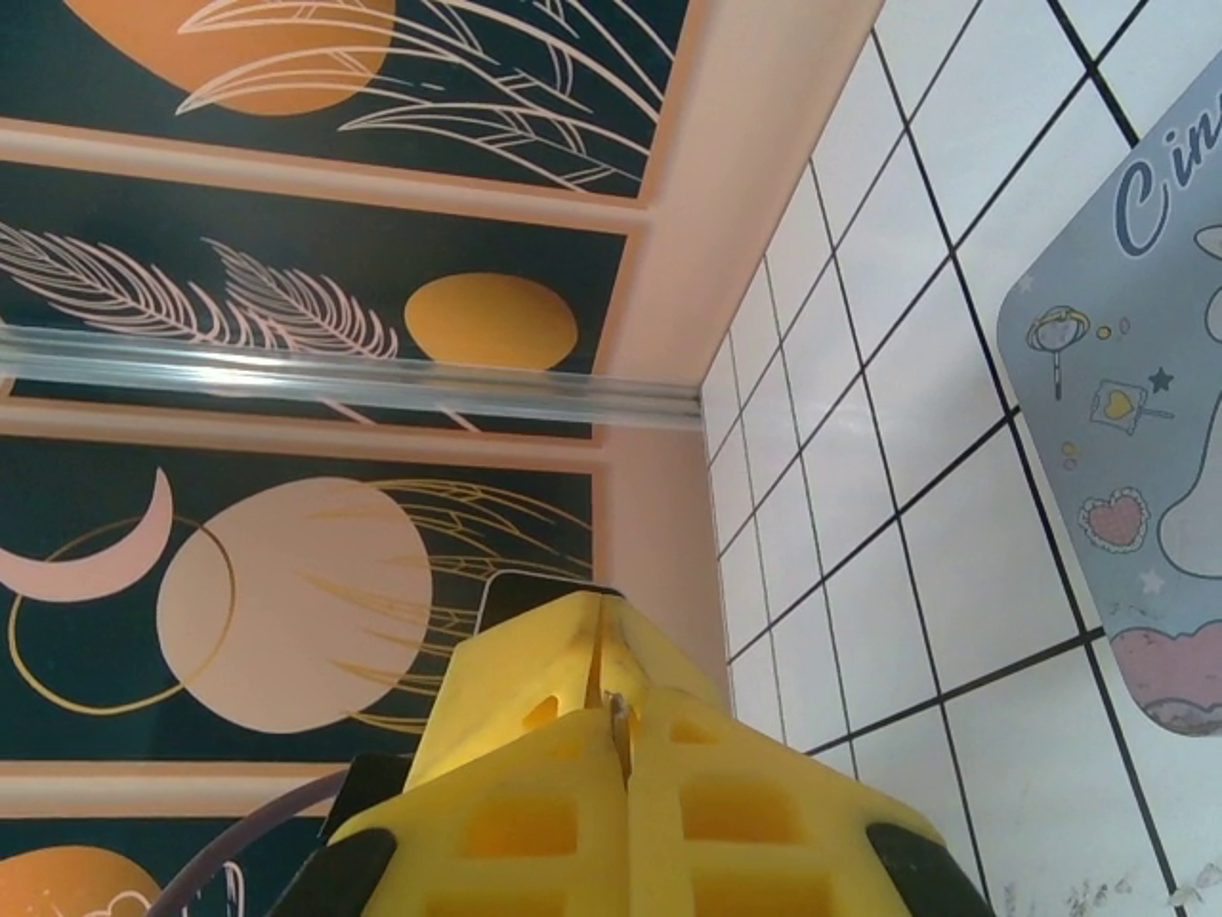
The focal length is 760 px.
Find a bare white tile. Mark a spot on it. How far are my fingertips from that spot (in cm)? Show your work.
Where the fingertips would meet: at (627, 745), depth ≈ 9.3 cm
Bare white tile: at (990, 591), depth ≈ 33.7 cm
Ahead = object depth − fingertip depth = 33.7 − 9.3 = 24.4 cm
Right of the fingertips ≈ 16.9 cm
Down from the fingertips ≈ 2.2 cm
Total distance = √(ahead² + right² + down²) = √(24.4² + 16.9² + 2.2²) = 29.8 cm
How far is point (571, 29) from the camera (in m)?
0.519
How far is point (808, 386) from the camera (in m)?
0.547
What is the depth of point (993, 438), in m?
0.342
